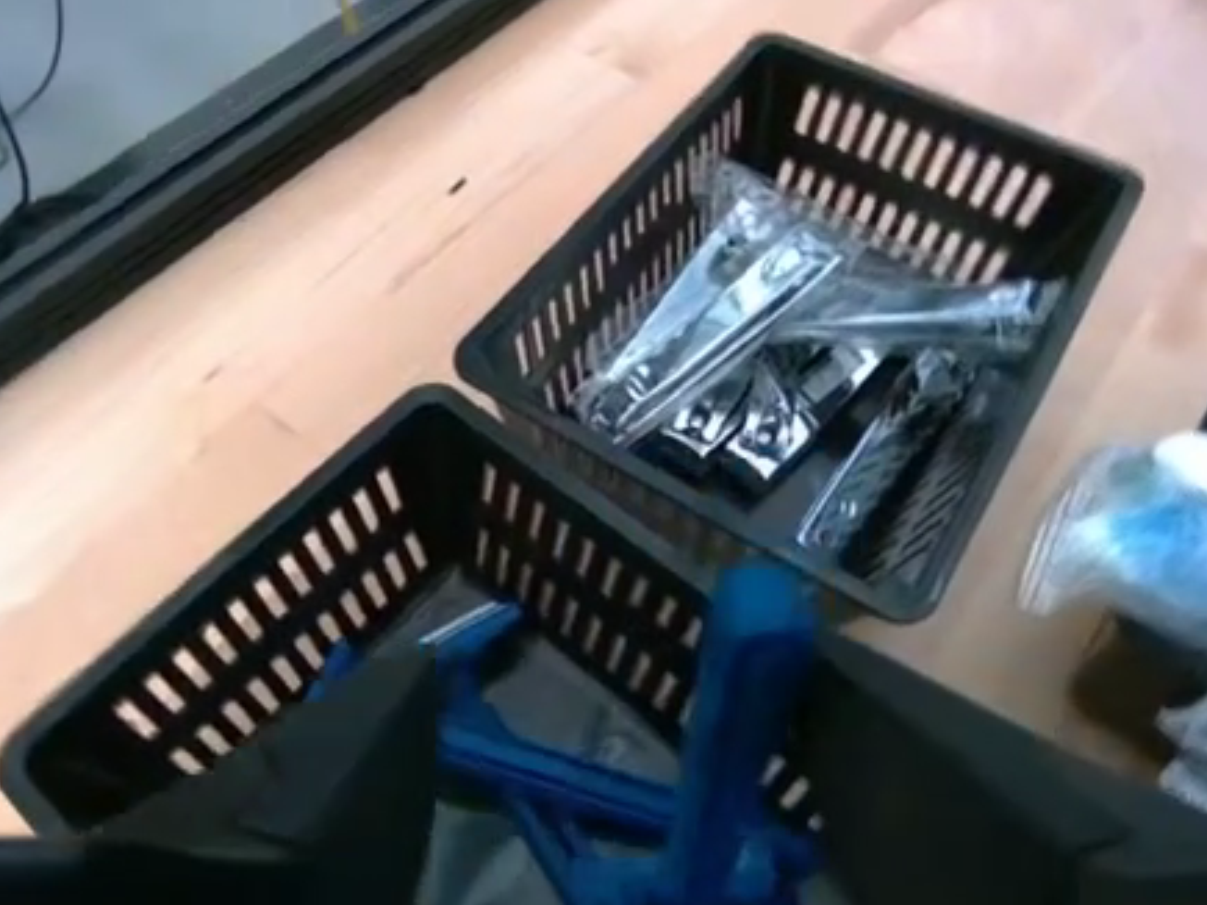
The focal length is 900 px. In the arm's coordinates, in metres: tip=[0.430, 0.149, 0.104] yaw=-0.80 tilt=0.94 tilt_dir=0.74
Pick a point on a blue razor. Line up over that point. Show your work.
Blue razor: at (750, 698)
Going straight down, the gripper lands at: (564, 842)
Gap right in the picture ≈ 0.014 m
Gap up in the picture ≈ -0.009 m (measured in the arm's xy plane; from this camera angle, the point appears above the landing spot)
Picture right, in the arm's axes = (cos(yaw), sin(yaw)) = (cos(-0.80), sin(-0.80)) = (0.697, -0.717)
Picture up, in the arm's axes = (-sin(yaw), cos(yaw)) = (0.717, 0.697)
Move = gap right × picture right + gap up × picture up = 0.014 × (0.697, -0.717) + (-0.009) × (0.717, 0.697) = (0.003, -0.016) m
Goal = tip + move = (0.430, 0.149) + (0.003, -0.016) = (0.433, 0.133) m
Distance to move = √(0.003² + (-0.016)²) = 0.016 m
Already lined up (within 0.02 m)? 0.016 < 0.02, so yes
